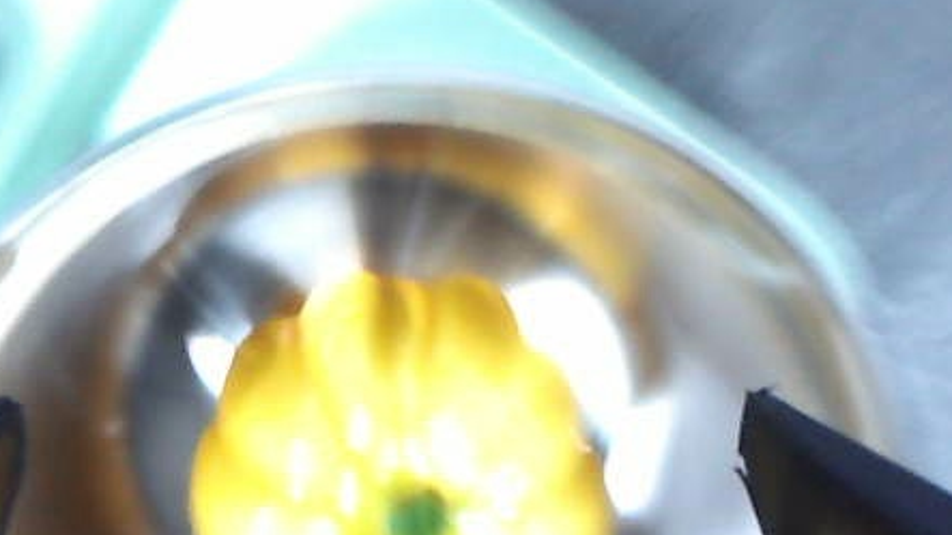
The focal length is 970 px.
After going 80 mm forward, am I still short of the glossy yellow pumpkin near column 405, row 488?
no
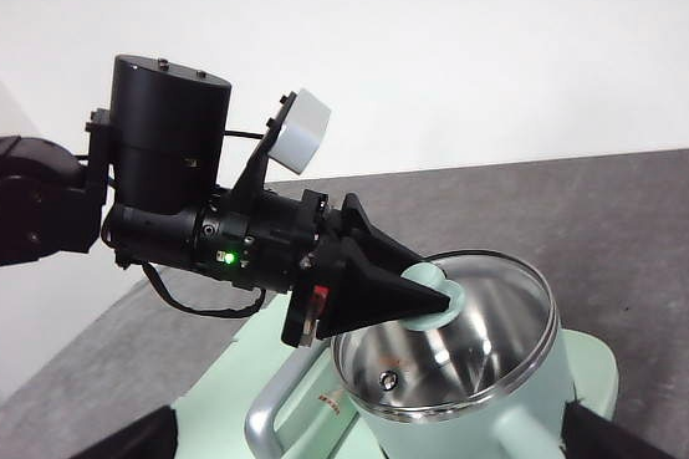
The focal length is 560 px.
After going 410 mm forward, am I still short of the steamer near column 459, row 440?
no
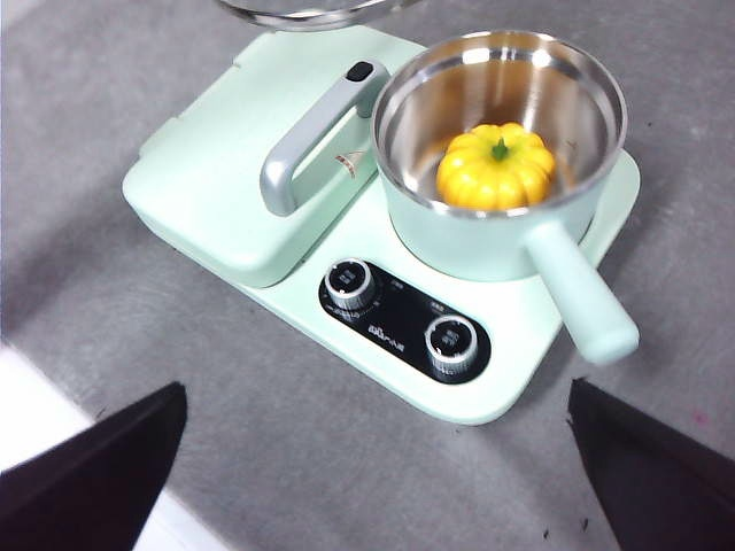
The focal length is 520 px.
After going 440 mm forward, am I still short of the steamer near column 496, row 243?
no
